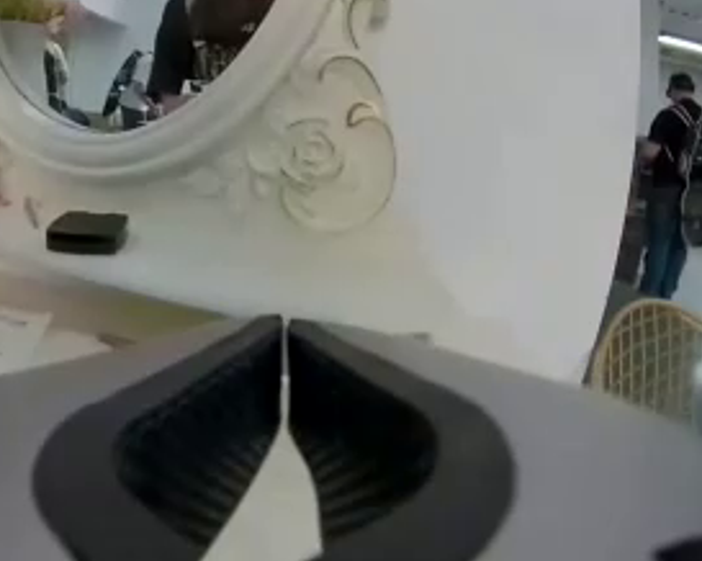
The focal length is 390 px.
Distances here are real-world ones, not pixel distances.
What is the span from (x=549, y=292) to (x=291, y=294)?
329 millimetres

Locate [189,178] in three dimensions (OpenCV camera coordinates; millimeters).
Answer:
(-165, -97, 366)

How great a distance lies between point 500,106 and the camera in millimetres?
372

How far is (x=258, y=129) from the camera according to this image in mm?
349

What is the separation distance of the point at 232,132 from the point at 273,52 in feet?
0.291

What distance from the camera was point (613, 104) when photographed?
1.293 ft

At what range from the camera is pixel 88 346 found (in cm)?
32.6

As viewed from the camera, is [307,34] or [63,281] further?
[63,281]

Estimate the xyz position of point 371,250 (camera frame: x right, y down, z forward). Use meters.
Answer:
(0.021, -0.029, 0.401)

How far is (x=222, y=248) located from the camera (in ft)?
1.202

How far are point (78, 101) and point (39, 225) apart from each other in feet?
0.525

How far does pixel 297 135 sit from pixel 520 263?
0.292m

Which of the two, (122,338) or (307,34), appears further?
(122,338)

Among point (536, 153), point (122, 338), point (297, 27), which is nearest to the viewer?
point (297, 27)

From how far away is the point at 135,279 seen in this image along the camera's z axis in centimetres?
27.9

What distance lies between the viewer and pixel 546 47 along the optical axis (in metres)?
0.355

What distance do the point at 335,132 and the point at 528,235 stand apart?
250mm

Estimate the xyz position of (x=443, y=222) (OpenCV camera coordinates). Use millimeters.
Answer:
(98, -57, 409)

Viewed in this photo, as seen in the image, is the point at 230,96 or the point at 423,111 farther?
the point at 423,111

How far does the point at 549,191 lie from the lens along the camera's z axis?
16.51 inches

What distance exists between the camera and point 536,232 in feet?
1.429

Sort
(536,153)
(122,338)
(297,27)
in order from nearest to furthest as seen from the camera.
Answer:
(297,27) < (122,338) < (536,153)

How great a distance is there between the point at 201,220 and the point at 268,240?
2.92 inches
